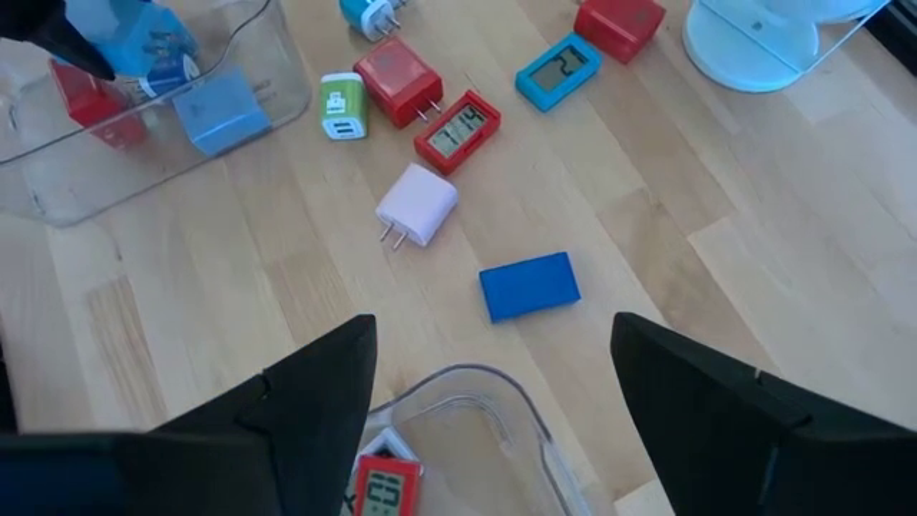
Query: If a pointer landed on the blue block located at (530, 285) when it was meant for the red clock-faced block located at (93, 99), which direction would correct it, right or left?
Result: Left.
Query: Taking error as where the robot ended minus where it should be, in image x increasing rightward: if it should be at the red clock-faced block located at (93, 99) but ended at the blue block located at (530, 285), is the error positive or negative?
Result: Positive.
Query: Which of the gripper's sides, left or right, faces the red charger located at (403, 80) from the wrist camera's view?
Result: Left.
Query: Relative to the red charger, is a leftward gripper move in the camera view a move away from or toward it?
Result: Toward.
